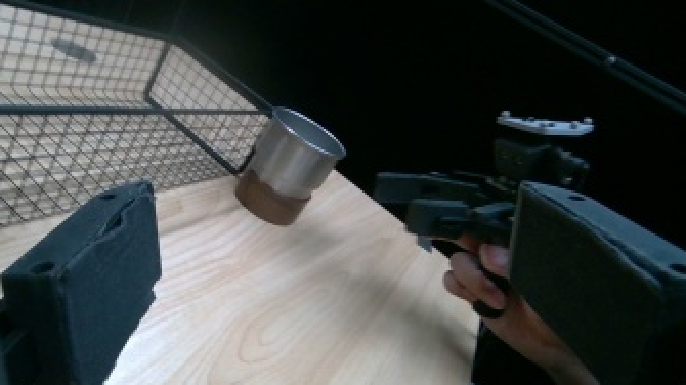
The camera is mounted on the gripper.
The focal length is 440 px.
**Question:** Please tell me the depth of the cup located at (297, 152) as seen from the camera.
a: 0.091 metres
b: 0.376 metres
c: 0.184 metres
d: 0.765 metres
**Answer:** b

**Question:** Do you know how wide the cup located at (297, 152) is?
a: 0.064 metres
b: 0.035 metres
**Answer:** a

